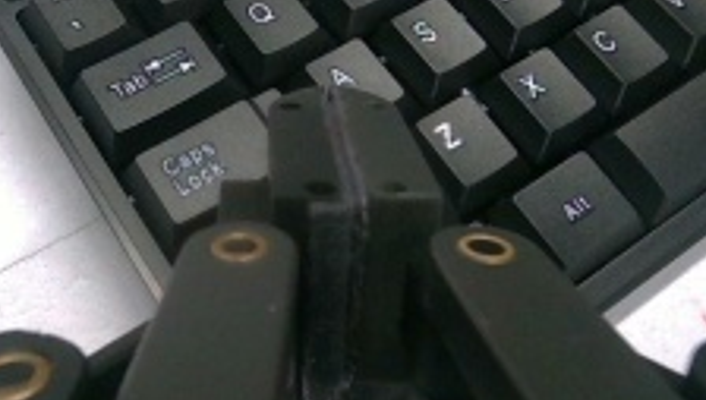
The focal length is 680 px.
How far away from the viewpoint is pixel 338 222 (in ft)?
0.25

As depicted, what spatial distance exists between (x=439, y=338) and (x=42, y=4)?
92 mm

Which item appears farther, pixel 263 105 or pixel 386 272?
pixel 263 105

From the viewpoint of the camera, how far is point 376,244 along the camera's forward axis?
0.254ft

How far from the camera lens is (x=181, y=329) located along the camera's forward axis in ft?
0.20

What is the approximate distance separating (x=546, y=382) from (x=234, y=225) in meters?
0.04

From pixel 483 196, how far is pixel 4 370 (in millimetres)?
82

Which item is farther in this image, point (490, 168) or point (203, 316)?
point (490, 168)

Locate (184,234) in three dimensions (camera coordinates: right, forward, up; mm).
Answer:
(-27, 105, -6)

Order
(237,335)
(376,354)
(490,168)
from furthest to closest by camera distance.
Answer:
(490,168)
(376,354)
(237,335)

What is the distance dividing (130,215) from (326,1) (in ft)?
0.18

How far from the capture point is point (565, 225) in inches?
4.59

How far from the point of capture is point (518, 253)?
76 mm

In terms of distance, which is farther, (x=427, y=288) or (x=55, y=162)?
(x=55, y=162)

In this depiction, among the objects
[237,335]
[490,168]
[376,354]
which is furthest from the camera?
[490,168]

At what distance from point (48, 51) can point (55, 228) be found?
0.03m

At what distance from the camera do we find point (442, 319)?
0.07 metres

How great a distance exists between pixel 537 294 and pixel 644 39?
84 mm

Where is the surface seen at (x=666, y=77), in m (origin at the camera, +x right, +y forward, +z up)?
(0.058, 0.135, 0.023)

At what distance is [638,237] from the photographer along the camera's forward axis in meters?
0.12

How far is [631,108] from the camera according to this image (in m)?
0.13

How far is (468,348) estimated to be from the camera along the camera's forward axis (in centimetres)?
6.5

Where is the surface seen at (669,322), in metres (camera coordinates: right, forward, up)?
(0.057, 0.131, -0.023)
